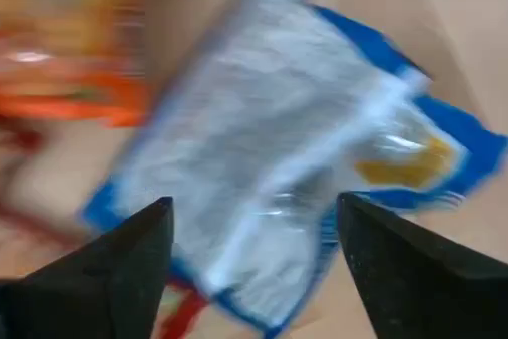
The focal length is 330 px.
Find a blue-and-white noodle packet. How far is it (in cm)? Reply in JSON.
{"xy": [298, 119], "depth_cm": 14.5}
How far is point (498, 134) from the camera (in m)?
0.146
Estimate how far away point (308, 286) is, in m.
0.174
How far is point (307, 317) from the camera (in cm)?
18.1
